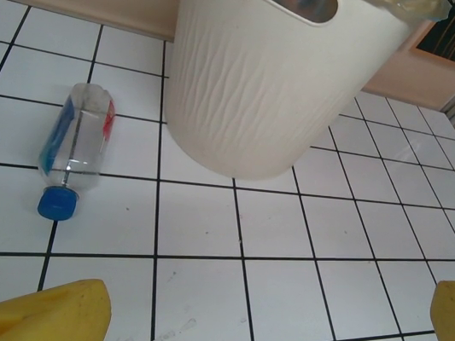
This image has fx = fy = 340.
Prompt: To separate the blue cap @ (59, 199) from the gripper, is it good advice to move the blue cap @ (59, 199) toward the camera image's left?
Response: yes

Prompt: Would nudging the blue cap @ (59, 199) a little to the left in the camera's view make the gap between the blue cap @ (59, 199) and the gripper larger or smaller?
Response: larger

